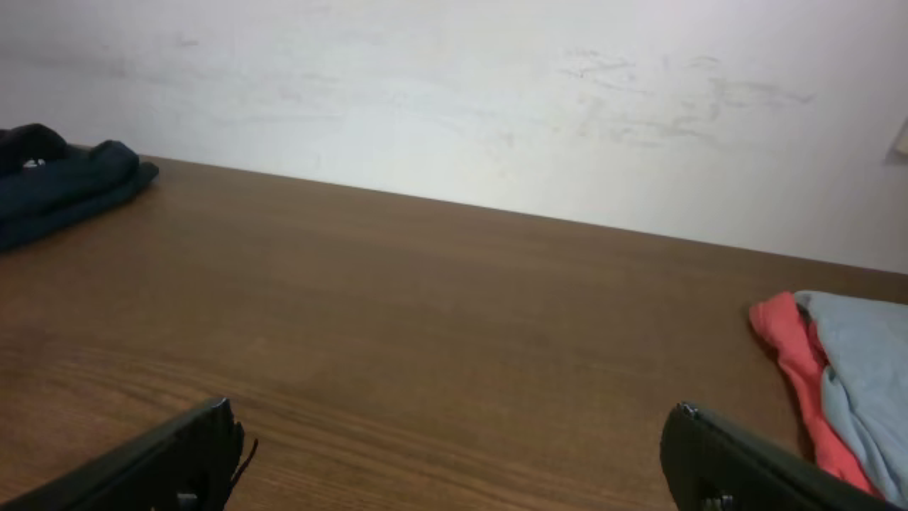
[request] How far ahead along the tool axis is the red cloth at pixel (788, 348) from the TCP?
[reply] 237 mm
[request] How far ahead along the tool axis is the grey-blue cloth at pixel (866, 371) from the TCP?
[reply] 203 mm
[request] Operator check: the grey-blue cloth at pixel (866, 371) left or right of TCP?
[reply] right
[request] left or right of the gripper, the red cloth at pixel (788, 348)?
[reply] right
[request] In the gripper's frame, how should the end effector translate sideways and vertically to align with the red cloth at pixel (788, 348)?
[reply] 275 mm right; 154 mm down
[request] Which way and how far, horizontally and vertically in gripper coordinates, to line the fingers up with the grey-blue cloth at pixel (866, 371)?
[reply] 309 mm right; 149 mm down
